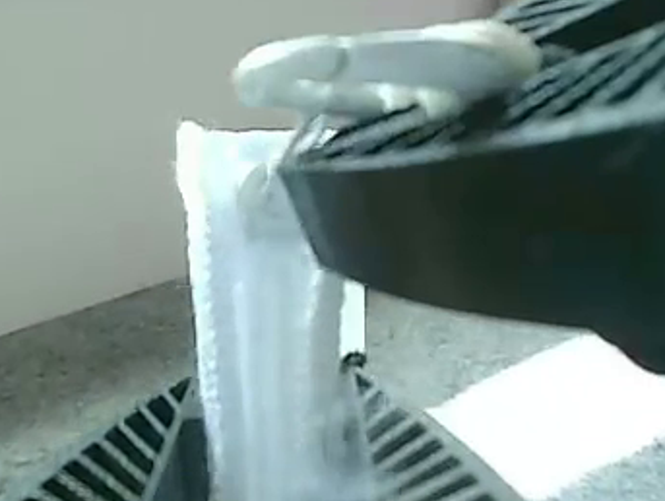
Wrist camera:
how far away is the spot at pixel (165, 162) from the camera in this shot 21.4 inches
Checking: how far is the spot at pixel (26, 20) from the spot at pixel (165, 162)? 4.8 inches
Could you figure out which of the spot at pixel (158, 383) and the spot at pixel (136, 298) is farther away? the spot at pixel (136, 298)
Depth reading at the spot at pixel (570, 371)? 18.6 inches
